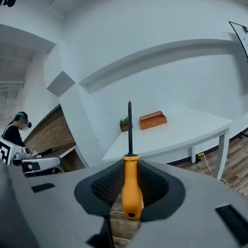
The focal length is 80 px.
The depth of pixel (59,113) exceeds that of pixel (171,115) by 52.6 cm.
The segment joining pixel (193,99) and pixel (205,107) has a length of 22.1 cm.
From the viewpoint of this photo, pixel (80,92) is 92.4 cm away.
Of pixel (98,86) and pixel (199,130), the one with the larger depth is pixel (98,86).
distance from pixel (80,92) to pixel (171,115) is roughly 111.4 cm
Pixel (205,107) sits 75.4 cm from the camera.
